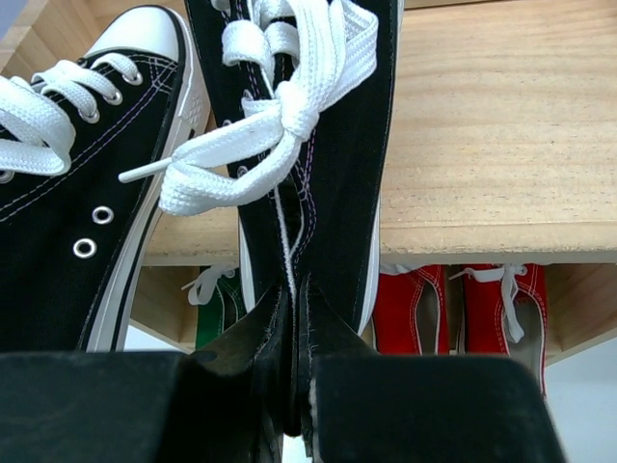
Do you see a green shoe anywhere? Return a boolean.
True
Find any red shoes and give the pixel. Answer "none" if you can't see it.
column 506, row 299
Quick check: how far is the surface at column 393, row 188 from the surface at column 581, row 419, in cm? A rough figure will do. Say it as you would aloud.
Fifty centimetres
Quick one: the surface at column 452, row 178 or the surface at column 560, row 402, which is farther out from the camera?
The surface at column 560, row 402
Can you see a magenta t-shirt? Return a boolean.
False
